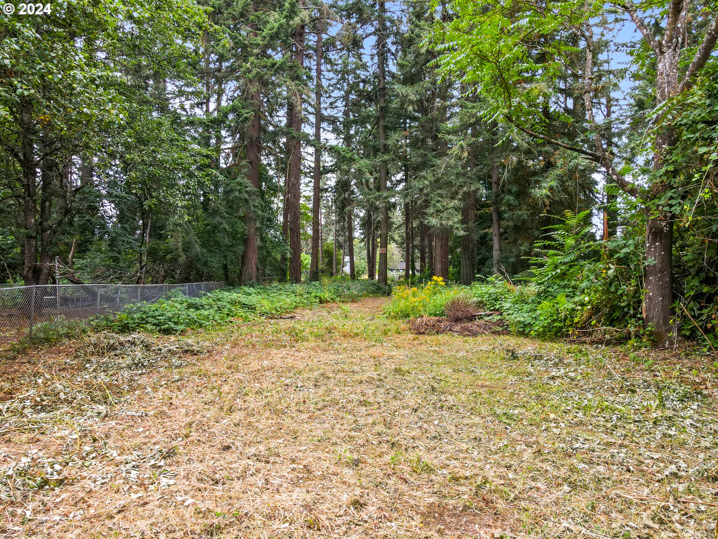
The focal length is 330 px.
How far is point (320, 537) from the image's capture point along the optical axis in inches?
67.6

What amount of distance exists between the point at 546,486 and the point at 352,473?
48.8 inches

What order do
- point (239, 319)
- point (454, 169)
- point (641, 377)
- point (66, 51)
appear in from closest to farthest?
point (641, 377)
point (66, 51)
point (239, 319)
point (454, 169)

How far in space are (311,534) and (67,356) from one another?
15.7 feet

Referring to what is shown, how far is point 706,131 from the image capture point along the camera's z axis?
3871 millimetres

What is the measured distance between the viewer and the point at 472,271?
14.8m

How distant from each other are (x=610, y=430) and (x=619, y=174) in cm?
402

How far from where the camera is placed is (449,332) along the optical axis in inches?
274

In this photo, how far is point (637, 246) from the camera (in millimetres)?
4855

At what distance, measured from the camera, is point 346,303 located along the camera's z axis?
1257 centimetres

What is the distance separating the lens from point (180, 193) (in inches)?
315

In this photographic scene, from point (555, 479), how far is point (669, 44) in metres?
5.86

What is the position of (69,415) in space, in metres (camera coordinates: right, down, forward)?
(-2.66, 1.34, 3.01)

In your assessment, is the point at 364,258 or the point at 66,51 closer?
the point at 66,51

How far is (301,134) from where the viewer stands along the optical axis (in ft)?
41.8

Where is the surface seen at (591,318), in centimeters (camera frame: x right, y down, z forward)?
(374, 79, 527)

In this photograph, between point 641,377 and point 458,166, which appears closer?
point 641,377

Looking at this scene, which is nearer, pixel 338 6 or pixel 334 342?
pixel 334 342

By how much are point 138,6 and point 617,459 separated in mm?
9417

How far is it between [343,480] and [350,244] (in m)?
19.4

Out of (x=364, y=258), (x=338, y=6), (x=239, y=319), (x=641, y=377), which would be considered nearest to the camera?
(x=641, y=377)

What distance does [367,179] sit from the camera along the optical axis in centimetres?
1492

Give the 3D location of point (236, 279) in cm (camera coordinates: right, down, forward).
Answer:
(-527, 43, 1407)
